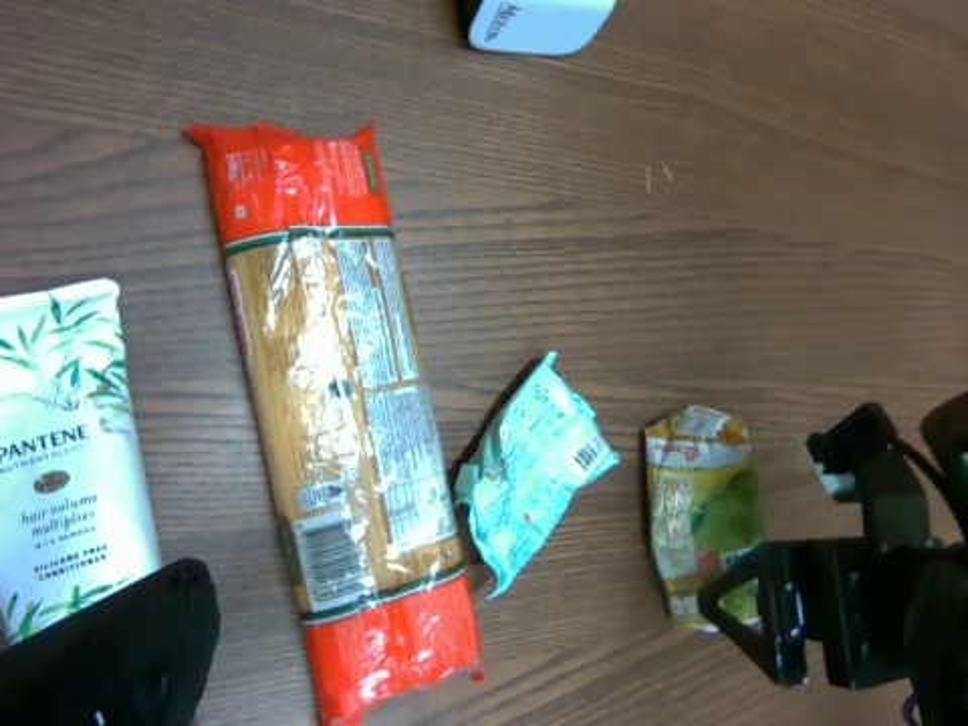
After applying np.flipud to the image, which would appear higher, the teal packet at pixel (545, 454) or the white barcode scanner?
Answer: the teal packet
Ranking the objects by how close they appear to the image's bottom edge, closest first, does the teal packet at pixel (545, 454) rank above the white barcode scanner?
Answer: yes
